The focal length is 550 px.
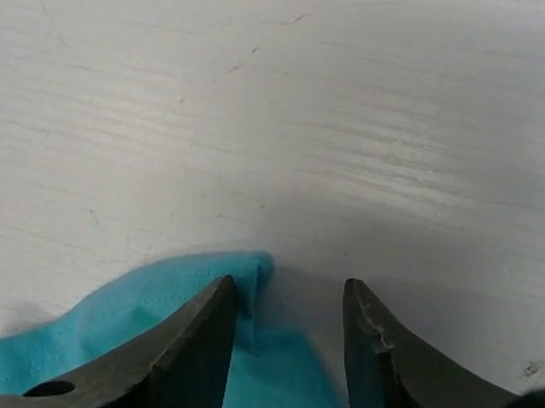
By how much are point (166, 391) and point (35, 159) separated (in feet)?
0.413

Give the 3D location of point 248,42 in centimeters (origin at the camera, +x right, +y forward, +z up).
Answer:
(-0.6, 15.2, 4.4)

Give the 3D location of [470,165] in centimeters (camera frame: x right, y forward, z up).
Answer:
(4.9, 13.3, 1.0)

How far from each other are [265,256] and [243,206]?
0.61 inches

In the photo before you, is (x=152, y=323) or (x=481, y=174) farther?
(x=152, y=323)

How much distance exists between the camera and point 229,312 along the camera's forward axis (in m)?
0.143

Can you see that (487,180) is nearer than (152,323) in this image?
Yes

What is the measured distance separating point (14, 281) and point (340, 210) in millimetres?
117

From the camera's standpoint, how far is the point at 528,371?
0.131 metres

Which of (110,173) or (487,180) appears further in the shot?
(110,173)

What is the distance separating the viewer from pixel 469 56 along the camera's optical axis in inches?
5.19

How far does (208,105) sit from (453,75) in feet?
0.221

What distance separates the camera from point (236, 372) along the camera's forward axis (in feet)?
0.523

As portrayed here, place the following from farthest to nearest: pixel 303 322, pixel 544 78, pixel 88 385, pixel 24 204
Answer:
pixel 24 204
pixel 303 322
pixel 544 78
pixel 88 385

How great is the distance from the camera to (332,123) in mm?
145

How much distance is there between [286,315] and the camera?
15.4 centimetres

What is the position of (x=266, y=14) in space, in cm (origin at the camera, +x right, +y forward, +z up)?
(-0.1, 15.0, 5.1)

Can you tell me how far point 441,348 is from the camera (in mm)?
139

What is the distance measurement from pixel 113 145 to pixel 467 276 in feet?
0.362

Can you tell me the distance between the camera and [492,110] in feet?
0.429

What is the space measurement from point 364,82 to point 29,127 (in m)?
0.109

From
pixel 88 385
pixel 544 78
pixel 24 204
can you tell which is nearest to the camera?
pixel 88 385

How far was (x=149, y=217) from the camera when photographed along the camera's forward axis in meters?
0.168
